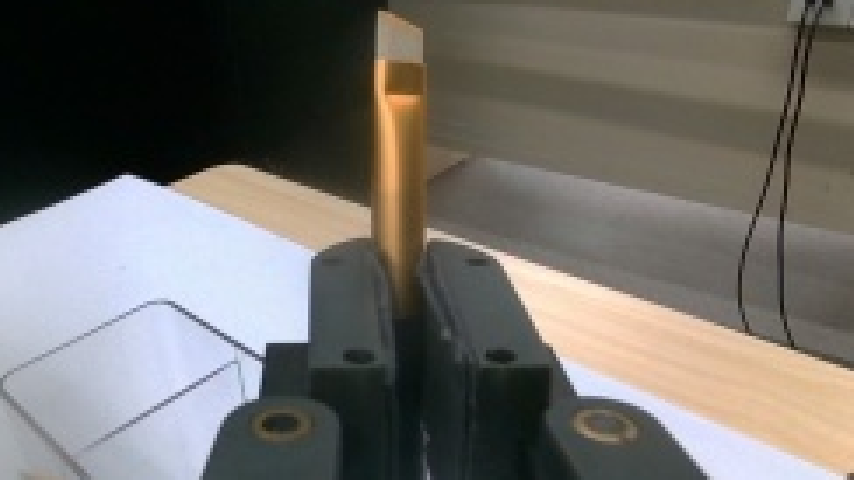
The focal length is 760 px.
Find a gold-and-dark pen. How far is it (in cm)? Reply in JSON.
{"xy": [400, 187], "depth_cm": 8.8}
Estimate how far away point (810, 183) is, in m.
1.27
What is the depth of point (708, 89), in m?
1.31
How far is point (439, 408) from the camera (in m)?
0.08
